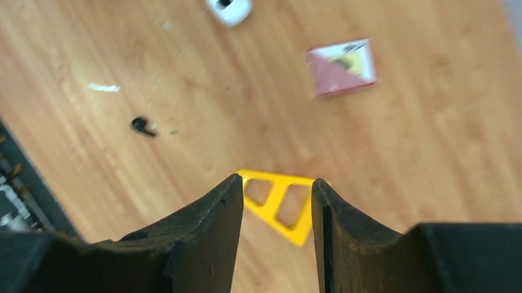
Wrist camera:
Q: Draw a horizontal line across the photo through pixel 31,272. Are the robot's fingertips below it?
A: no
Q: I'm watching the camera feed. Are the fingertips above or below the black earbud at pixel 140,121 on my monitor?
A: below
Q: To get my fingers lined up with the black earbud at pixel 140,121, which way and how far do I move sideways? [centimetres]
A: 17.5 cm left
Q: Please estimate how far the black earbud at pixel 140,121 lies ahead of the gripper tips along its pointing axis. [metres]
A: about 0.170 m
